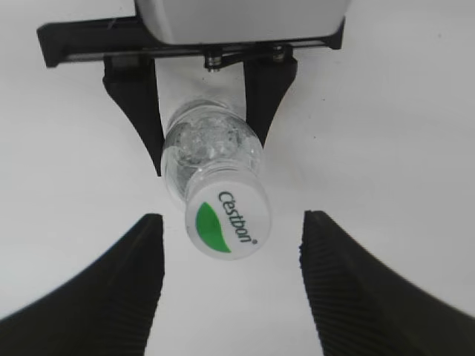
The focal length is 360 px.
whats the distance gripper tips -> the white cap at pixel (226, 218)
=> 1.0 centimetres
